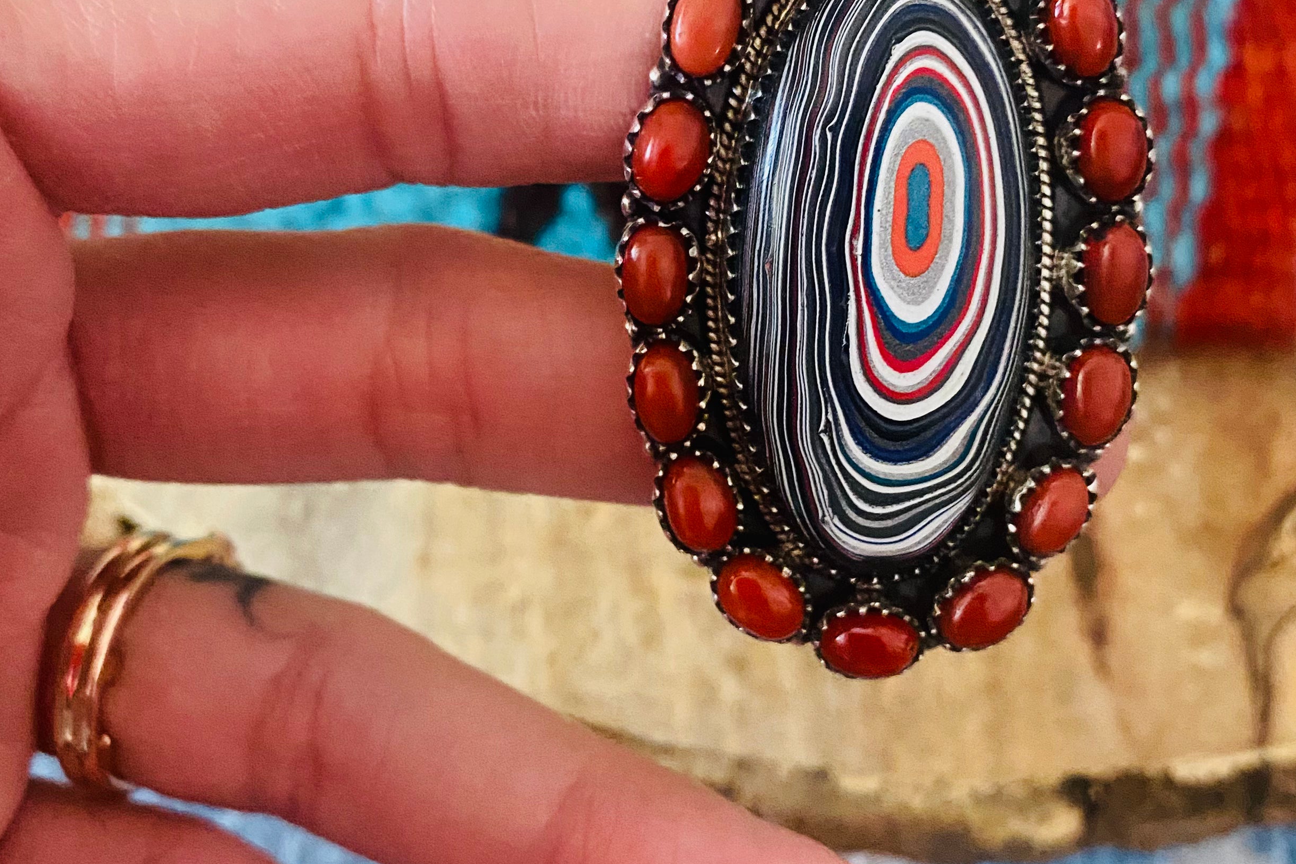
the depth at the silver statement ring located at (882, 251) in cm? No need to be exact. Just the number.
20
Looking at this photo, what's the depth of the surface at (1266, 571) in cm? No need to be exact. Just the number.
25
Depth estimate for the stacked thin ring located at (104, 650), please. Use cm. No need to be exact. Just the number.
22
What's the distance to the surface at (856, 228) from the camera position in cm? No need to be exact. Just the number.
20
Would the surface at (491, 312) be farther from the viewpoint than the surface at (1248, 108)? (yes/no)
No.
